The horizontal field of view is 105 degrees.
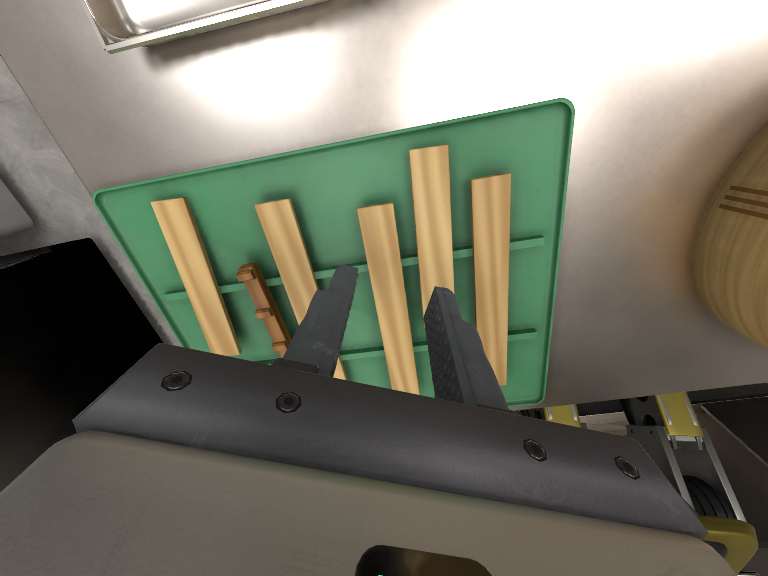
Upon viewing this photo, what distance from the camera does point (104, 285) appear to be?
3.622 feet

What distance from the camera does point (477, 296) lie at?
0.273m

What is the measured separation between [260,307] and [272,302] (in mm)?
12

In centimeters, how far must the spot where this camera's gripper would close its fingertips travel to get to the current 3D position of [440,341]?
4.4

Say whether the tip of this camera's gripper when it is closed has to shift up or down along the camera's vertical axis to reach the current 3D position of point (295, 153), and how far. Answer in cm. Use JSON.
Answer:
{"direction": "up", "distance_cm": 10.6}

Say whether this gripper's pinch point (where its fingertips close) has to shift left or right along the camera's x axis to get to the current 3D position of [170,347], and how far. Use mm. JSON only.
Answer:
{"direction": "left", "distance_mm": 48}

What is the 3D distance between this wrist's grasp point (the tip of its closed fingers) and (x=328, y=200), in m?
0.135

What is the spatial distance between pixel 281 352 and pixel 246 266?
96 millimetres

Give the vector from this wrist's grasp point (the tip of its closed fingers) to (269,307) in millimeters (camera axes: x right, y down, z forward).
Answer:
(-112, 16, 126)

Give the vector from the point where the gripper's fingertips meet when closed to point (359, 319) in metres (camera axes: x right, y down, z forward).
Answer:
(-0.030, 0.030, 0.154)

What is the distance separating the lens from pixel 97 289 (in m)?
1.078

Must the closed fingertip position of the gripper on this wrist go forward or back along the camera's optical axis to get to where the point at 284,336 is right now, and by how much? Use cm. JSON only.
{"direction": "forward", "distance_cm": 14.3}

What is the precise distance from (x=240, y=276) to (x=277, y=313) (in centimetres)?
5.1

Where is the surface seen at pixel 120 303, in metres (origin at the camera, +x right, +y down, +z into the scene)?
(-1.023, 0.060, 1.151)

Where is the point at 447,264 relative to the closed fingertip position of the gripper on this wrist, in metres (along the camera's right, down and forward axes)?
(0.051, -0.023, 0.106)

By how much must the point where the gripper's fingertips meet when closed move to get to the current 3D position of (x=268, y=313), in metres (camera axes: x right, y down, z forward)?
(-0.112, 0.021, 0.123)

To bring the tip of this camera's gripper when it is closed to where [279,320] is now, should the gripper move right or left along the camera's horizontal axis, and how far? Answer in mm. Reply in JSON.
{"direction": "left", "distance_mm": 107}

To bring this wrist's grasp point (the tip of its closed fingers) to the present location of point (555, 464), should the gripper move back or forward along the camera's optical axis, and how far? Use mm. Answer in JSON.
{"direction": "back", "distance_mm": 94}

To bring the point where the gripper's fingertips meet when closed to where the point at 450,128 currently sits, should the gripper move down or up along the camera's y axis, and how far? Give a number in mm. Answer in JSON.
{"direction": "up", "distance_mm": 123}

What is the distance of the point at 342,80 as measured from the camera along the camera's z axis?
0.214 m
